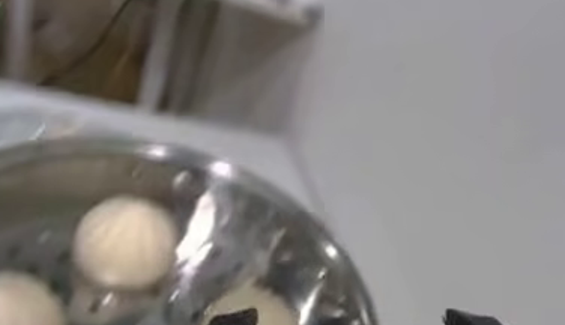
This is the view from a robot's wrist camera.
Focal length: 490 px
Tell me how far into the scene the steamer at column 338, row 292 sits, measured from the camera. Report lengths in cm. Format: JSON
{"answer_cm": 36.1}
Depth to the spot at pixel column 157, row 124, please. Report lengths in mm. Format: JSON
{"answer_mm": 833}
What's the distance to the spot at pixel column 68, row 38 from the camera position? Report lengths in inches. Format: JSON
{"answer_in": 72.7}
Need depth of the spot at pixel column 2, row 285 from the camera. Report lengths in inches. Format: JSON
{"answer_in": 11.9}
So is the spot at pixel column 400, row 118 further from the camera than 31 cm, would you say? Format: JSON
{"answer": true}
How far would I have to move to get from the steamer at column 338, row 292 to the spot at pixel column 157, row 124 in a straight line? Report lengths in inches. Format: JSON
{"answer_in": 21.8}
